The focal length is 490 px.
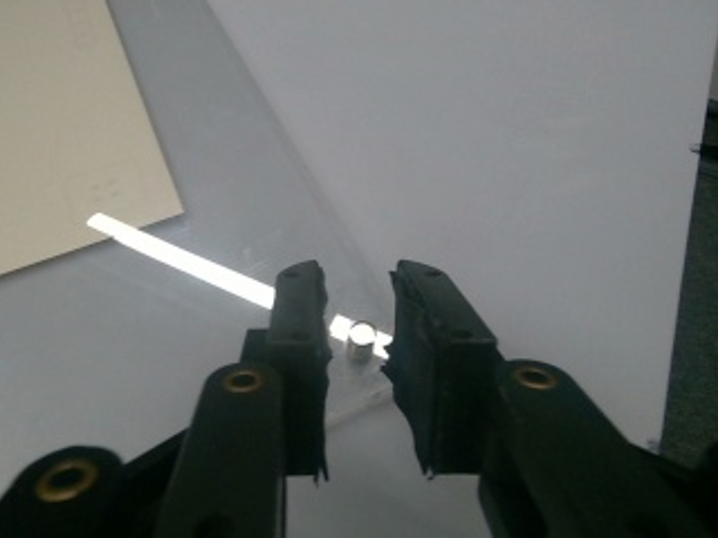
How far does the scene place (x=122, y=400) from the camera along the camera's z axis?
0.133 meters

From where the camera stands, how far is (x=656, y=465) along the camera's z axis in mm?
67

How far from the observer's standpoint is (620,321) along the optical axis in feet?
0.527

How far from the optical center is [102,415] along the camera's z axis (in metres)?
0.130

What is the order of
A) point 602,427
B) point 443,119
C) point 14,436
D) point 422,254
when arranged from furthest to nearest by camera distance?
point 443,119 → point 422,254 → point 14,436 → point 602,427

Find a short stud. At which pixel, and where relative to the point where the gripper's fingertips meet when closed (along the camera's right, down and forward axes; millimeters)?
(360, 337), offset (2, 11, 24)

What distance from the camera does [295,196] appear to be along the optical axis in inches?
6.97

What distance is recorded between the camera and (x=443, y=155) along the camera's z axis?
0.632 feet

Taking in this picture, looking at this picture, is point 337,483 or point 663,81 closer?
point 337,483

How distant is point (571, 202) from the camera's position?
185 millimetres

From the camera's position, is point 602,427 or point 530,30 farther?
point 530,30

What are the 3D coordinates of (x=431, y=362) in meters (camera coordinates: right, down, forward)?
(0.011, 0.015, 0.079)

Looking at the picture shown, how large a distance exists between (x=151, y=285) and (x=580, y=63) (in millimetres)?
208

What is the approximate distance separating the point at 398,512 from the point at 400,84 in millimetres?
167

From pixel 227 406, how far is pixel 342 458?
7.6 centimetres

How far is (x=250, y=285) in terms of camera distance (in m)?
0.156

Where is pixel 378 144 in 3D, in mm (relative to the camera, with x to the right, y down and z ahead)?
(7, -49, 193)

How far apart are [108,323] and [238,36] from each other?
151 millimetres
